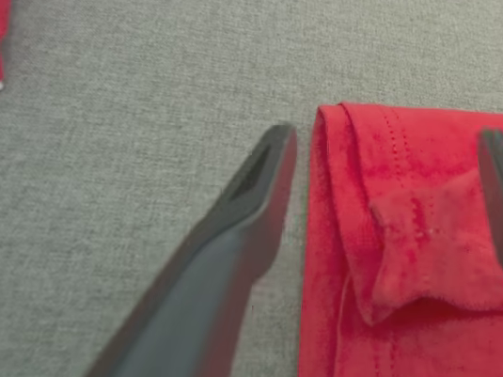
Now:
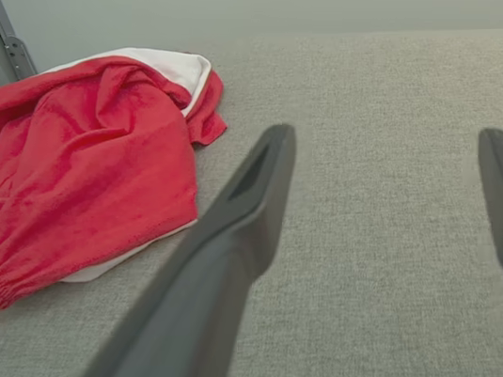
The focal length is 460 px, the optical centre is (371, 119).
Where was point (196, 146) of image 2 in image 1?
out of view
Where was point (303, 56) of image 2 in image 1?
out of view
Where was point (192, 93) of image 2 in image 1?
out of view
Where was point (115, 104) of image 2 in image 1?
out of view
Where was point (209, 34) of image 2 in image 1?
out of view
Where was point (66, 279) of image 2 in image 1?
out of view
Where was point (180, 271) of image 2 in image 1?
on the gripper
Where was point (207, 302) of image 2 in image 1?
on the gripper
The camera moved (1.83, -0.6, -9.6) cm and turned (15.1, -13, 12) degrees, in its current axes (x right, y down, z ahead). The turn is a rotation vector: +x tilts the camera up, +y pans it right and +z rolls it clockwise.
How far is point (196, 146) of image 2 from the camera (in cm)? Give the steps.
Same point in image 1: out of view, so can't triangulate
Depth by eye: about 32.2 cm
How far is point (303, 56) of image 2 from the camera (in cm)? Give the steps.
Same point in image 1: out of view, so can't triangulate
Depth by eye: about 44.5 cm
